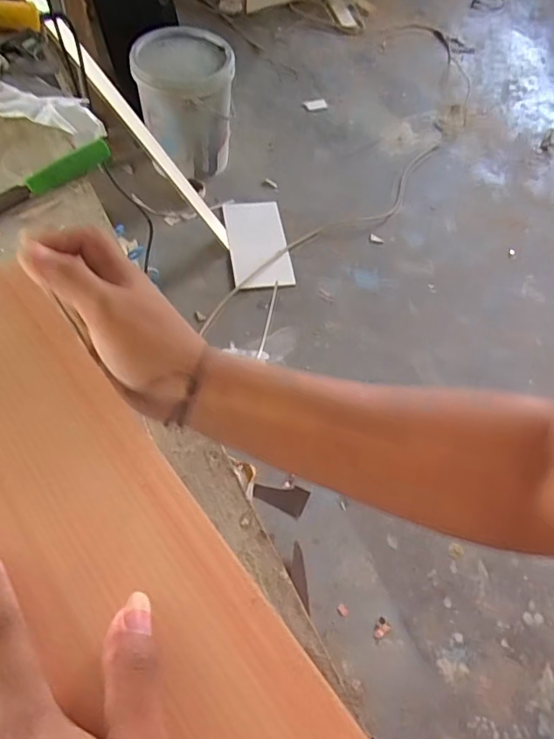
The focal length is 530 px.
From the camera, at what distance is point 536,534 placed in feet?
0.984

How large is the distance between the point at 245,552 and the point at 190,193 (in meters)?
1.335

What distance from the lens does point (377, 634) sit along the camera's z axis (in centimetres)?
114.7

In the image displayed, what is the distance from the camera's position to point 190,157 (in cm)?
176.3

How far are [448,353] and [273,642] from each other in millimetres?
1463

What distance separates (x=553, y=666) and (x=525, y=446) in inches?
44.57

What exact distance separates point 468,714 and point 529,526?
3.355ft

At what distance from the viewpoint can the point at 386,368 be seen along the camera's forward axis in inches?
58.47

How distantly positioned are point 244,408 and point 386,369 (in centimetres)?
122.2

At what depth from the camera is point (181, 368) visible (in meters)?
0.296

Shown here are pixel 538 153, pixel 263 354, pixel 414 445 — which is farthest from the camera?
pixel 538 153

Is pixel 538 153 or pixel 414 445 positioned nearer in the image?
pixel 414 445

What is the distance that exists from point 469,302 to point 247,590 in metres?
1.607

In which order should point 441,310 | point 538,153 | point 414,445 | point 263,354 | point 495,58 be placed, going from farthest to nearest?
point 495,58
point 538,153
point 441,310
point 263,354
point 414,445

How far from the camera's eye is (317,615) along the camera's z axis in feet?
3.808

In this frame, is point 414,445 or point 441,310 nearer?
point 414,445

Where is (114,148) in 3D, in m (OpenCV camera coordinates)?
(-0.551, -0.750, 1.816)

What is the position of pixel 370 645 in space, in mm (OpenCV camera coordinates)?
(200, 589, 1137)

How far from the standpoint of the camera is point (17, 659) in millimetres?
213

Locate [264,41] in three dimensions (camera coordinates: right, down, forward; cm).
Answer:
(-5.6, -144.5, 235.4)

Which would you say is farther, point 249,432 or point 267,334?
point 267,334

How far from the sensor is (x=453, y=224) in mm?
1848

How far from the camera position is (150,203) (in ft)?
6.557
